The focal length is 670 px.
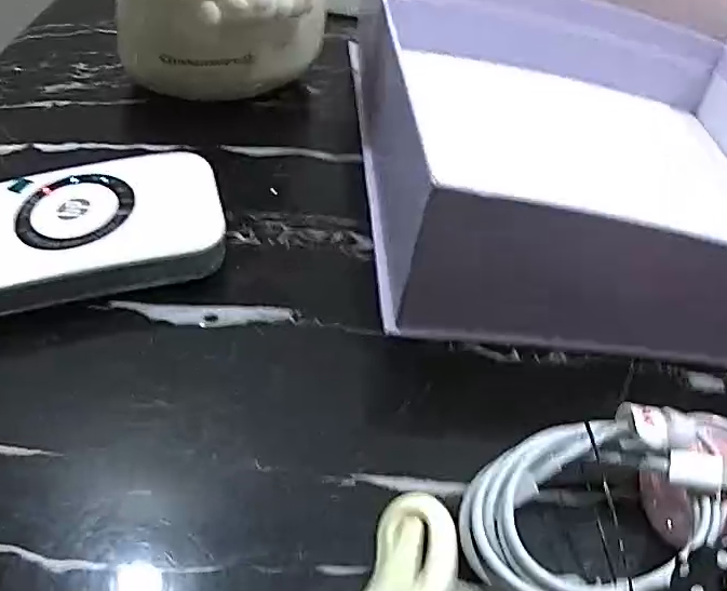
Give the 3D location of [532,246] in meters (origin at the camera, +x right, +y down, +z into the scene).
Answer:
(0.047, -0.015, 0.184)

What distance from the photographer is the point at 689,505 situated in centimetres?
16.1

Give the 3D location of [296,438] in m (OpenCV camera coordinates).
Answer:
(-0.018, 0.038, 0.176)

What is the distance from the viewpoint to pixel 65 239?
197mm

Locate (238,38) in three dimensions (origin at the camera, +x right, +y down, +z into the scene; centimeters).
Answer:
(-4.9, -10.7, 25.3)

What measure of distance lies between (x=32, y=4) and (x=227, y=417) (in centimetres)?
59.6

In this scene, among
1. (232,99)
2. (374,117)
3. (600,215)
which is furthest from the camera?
(232,99)

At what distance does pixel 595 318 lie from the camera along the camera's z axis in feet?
0.68

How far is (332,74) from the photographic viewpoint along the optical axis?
33.2 centimetres

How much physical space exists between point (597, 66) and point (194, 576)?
13.94 inches

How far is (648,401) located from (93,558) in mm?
177

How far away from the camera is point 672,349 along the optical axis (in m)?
0.22

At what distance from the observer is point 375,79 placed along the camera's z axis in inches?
10.65

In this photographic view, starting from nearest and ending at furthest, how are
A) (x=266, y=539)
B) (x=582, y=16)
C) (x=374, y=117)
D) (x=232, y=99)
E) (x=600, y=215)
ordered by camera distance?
(x=266, y=539), (x=600, y=215), (x=374, y=117), (x=232, y=99), (x=582, y=16)

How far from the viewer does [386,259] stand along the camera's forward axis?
0.22 meters

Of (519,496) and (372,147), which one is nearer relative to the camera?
(519,496)

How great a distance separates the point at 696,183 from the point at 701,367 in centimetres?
13.8

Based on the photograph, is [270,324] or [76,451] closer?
[76,451]

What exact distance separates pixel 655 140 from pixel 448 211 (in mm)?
227

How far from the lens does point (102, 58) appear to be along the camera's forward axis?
1.077ft

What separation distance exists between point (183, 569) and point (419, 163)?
0.407 feet

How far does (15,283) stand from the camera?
183mm
